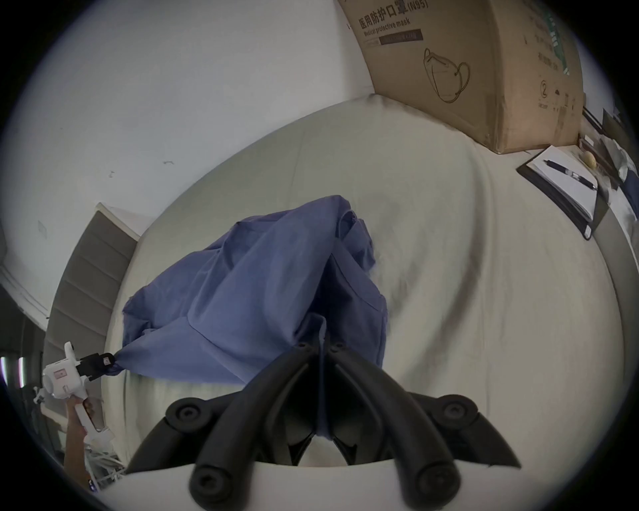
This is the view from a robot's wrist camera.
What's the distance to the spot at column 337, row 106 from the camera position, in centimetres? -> ~54.0 cm
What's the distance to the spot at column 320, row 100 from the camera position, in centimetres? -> ~56.7 cm
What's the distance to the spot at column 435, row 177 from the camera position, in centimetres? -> ~21.2 cm
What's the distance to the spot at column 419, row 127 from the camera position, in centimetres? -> ~29.6 cm
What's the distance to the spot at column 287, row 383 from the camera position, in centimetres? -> ~6.4 cm
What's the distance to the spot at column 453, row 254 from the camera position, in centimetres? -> ~15.5 cm
